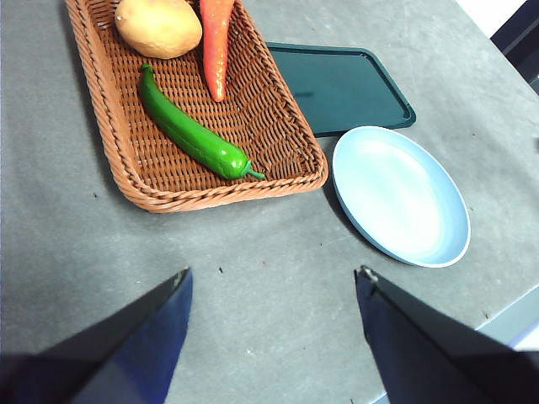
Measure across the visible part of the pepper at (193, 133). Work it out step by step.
True size ≈ 14.0 cm
Endpoints: (139, 83), (241, 177)
Size in pixels = sqrt((241 - 139)^2 + (177 - 83)^2) = 139 px
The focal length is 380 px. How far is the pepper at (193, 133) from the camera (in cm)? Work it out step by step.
Depth = focal length * true size / size in pixels = 380 * 14.0 / 139 = 38.3 cm
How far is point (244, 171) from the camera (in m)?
0.353
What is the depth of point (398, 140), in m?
0.528
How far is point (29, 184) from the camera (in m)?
0.306
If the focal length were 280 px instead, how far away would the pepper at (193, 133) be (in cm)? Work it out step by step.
Depth = focal length * true size / size in pixels = 280 * 14.0 / 139 = 28.2 cm
